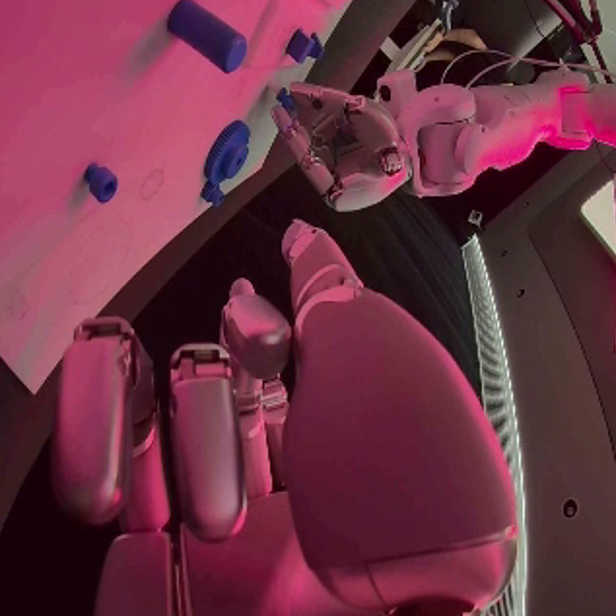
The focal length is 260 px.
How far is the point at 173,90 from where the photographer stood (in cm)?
12.9

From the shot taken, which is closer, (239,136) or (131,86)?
(131,86)

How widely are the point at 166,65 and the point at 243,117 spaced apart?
0.143m

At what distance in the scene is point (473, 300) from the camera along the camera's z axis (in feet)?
8.449

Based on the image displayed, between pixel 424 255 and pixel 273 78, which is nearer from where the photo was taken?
pixel 273 78

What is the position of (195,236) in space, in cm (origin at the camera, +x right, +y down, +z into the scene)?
(-16.3, -8.6, 35.6)

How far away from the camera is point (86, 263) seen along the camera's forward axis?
0.143m

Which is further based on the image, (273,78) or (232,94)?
(273,78)

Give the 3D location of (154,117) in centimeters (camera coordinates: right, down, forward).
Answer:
(-9.4, -9.5, 13.0)

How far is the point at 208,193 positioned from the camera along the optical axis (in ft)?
0.852

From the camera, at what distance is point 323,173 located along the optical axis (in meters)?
0.260

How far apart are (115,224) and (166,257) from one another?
0.152m

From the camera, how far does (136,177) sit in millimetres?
150

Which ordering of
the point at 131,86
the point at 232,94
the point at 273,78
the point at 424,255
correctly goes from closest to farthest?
the point at 131,86
the point at 232,94
the point at 273,78
the point at 424,255

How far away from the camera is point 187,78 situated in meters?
0.133

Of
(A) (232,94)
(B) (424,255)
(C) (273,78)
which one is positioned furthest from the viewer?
(B) (424,255)

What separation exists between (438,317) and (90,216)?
1.970m

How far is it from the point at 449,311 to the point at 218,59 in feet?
7.330

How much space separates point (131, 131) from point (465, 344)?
2.414 metres

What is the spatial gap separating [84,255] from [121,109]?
0.083 m

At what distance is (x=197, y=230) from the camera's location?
0.353 meters

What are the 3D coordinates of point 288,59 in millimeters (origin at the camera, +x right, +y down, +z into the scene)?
(-20, -199, 218)

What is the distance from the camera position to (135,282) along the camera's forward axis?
25.0cm
